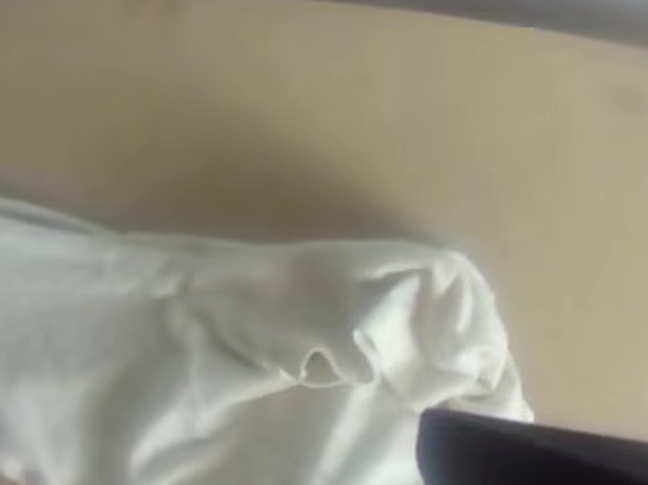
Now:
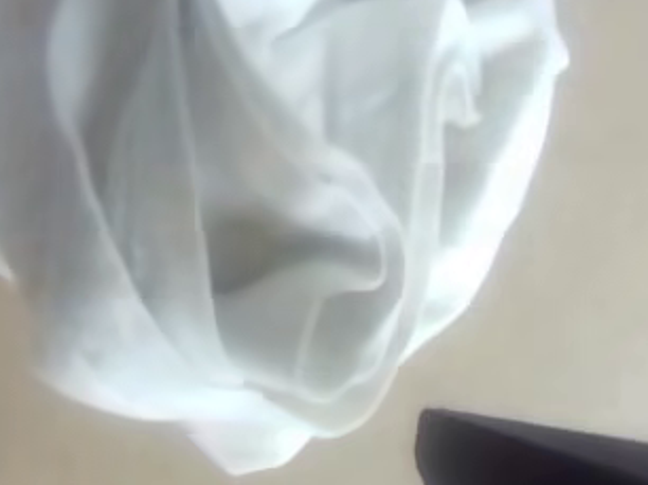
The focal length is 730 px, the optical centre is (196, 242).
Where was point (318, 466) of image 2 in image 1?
out of view
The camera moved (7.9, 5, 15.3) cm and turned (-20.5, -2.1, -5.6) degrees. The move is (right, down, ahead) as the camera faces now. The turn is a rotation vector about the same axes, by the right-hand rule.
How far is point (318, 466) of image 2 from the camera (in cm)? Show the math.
Same point in image 1: out of view, so can't triangulate
Depth ≈ 19.9 cm
